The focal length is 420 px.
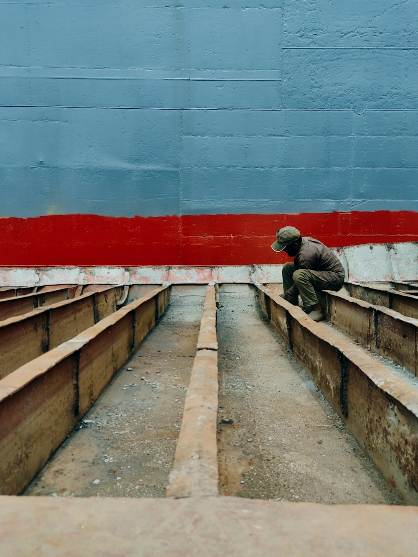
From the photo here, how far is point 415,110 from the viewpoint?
9438 millimetres

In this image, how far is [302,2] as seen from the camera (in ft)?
30.7

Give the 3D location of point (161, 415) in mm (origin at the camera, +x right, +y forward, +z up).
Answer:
(-322, 2834, -923)

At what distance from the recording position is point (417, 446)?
169 cm

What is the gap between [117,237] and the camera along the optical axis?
945 centimetres

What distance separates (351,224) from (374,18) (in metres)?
4.63

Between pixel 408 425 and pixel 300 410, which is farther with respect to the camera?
pixel 300 410

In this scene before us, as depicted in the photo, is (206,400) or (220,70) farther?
(220,70)

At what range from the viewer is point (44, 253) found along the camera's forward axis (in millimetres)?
9398

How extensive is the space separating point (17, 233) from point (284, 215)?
5.96 meters

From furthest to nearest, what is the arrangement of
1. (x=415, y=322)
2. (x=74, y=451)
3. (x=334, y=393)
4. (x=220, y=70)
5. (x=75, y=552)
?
1. (x=220, y=70)
2. (x=415, y=322)
3. (x=334, y=393)
4. (x=74, y=451)
5. (x=75, y=552)

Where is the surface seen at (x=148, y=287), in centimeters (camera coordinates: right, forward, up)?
(-108, 749, -15)

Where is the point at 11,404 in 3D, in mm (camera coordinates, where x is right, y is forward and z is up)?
(-885, 1885, -564)

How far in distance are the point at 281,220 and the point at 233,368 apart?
6202 millimetres

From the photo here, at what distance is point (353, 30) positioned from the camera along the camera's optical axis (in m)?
9.51

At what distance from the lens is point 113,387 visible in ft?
11.0

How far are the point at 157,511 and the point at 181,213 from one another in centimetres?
861

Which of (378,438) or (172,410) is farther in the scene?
(172,410)

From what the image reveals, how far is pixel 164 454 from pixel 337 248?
7.44 meters

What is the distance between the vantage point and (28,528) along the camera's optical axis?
108 centimetres

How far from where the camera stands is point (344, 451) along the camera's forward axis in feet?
7.50

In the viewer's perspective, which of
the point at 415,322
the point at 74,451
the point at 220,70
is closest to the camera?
the point at 74,451

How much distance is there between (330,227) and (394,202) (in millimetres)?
1550
